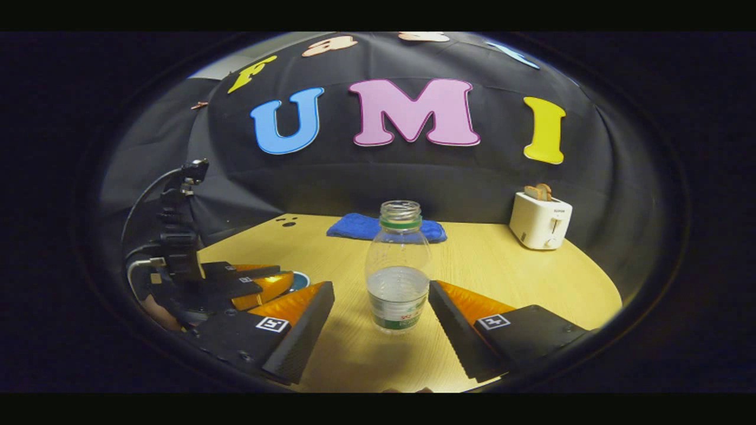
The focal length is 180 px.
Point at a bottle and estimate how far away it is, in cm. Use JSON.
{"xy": [397, 263], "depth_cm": 15.1}
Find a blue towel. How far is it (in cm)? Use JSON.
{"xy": [358, 226], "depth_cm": 53.3}
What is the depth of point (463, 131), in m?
0.399
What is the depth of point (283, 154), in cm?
53.9
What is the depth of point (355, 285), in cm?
31.3
